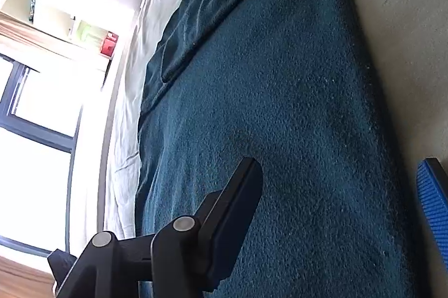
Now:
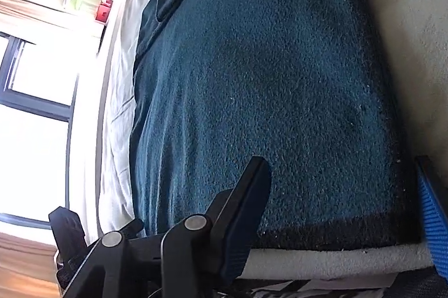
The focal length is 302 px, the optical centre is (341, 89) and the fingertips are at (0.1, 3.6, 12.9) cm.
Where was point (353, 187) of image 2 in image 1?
out of view
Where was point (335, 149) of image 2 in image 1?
[356, 283]
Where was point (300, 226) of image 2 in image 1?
out of view
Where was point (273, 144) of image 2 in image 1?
[293, 261]
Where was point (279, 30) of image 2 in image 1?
[295, 138]
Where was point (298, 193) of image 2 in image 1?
out of view
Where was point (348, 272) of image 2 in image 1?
out of view
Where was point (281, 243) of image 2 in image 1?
out of view
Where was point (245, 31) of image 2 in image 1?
[257, 126]
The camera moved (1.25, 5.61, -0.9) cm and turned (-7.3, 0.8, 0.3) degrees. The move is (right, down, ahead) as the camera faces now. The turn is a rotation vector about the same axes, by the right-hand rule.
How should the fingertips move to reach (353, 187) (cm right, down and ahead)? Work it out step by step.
Same point in image 1: out of view, so can't triangulate
Estimated depth ~ 14.7 cm
Right of the camera = (x - centre x) * depth / focal length = (353 - 341) * 14.7 / 302 = 0.6 cm
Down from the camera = (y - centre y) * depth / focal length = (187 - 89) * 14.7 / 302 = 4.8 cm
From the fingertips = (right, down, depth) - fingertips = (0.6, 4.8, 14.7) - (0.1, 3.6, 12.9) = (0.5, 1.2, 1.8) cm
Would closing now pinch that exact spot? maybe
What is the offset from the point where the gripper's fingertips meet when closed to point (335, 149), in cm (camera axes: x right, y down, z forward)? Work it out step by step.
Same point in image 1: (356, 283)
Lens distortion: too large to triangulate
Estimated depth ~ 16.4 cm
Right of the camera = (x - centre x) * depth / focal length = (335 - 341) * 16.4 / 302 = -0.3 cm
Down from the camera = (y - centre y) * depth / focal length = (149 - 89) * 16.4 / 302 = 3.3 cm
From the fingertips = (right, down, depth) - fingertips = (-0.3, 3.3, 16.4) - (0.1, 3.6, 12.9) = (-0.4, -0.3, 3.5) cm
Would closing now pinch that exact spot? no
